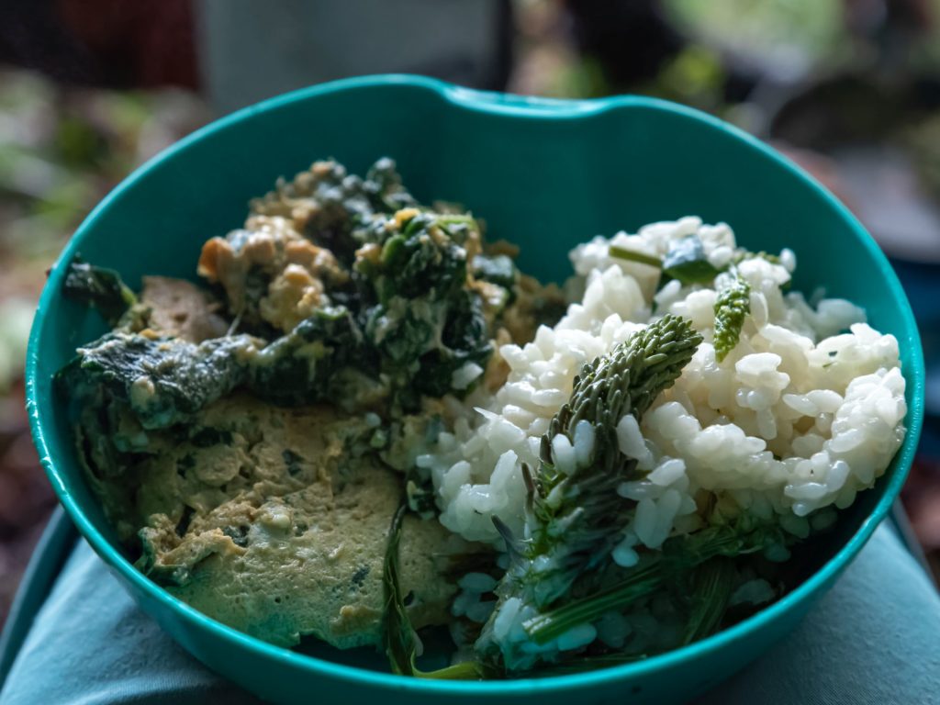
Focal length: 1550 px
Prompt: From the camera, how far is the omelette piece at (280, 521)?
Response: 25.9 cm.

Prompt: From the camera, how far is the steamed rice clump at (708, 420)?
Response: 25.9 cm.

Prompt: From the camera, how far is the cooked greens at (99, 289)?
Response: 28.0 cm.

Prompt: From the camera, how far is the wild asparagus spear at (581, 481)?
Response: 24.5 cm.

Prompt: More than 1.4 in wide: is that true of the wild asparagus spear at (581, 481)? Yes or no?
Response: No.

